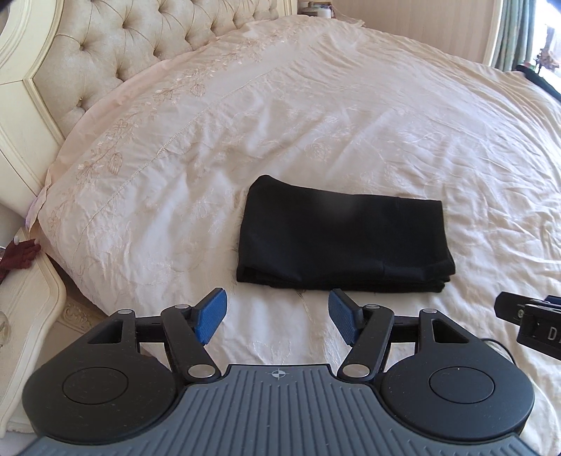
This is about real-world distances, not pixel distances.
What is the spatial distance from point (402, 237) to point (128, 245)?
423 millimetres

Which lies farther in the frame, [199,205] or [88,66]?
[88,66]

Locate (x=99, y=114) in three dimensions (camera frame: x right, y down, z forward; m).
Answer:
(-0.528, -0.348, 0.571)

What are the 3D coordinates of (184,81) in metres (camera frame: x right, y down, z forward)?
(-0.245, -0.393, 0.561)

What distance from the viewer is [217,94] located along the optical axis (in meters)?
0.562

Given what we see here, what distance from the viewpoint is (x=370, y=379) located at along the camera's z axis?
0.057 metres

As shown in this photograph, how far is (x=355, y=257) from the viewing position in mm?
333

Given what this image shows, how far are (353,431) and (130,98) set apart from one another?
2.814ft

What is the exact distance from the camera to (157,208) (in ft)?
1.390

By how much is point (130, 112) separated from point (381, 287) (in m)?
0.636

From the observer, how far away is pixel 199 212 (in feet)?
1.391

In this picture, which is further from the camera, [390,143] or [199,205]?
[390,143]

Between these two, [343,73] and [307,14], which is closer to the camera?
[343,73]

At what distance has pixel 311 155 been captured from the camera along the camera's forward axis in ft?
1.573

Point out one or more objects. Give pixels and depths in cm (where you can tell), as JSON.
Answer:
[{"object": "pale bedside cabinet", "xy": [25, 315]}, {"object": "headboard", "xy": [115, 46], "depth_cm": 52.6}, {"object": "black pants", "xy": [342, 238], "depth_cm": 35.5}, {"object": "cream bedspread", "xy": [315, 115], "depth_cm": 55.2}]

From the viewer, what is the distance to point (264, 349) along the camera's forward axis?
27.5 cm

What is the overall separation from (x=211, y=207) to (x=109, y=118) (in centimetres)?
48.1

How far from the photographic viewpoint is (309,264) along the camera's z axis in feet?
1.091
